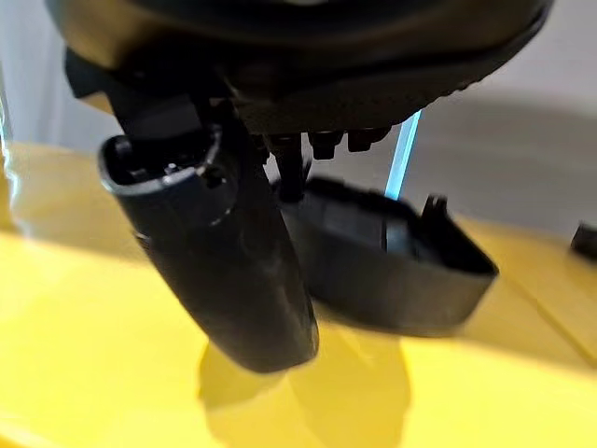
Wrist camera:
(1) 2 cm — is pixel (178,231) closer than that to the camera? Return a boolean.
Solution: false
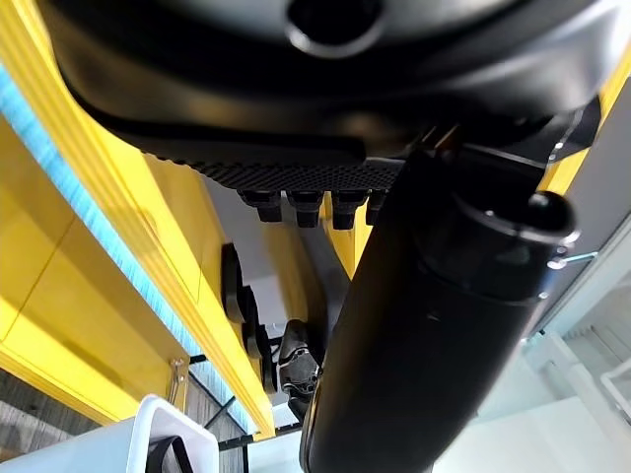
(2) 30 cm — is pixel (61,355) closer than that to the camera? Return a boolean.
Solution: false
